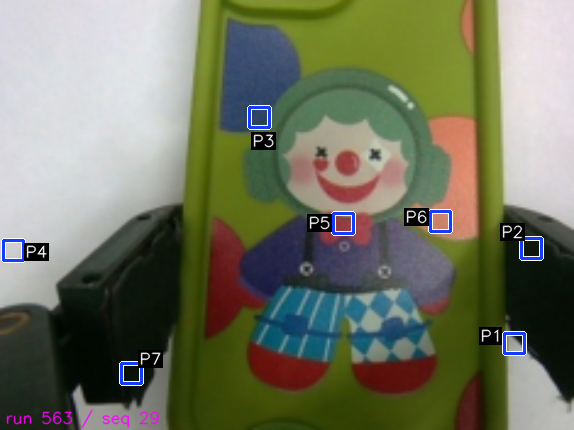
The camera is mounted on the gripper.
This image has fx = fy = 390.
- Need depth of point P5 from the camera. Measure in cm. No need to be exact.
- Depth: 8 centimetres.
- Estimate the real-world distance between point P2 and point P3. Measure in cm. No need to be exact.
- 6 centimetres
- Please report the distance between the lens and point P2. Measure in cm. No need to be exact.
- Roughly 7 centimetres.
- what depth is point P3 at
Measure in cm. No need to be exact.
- Maybe 9 centimetres.
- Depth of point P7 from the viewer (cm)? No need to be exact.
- About 7 centimetres.
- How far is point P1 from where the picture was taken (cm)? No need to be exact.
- Approximately 10 centimetres.
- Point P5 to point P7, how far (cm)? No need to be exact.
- Straight line: 5 centimetres.
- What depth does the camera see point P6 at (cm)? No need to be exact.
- 8 centimetres.
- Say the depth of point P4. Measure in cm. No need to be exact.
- Its depth is about 13 centimetres.
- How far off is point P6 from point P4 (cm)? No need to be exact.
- Straight line: 13 centimetres.
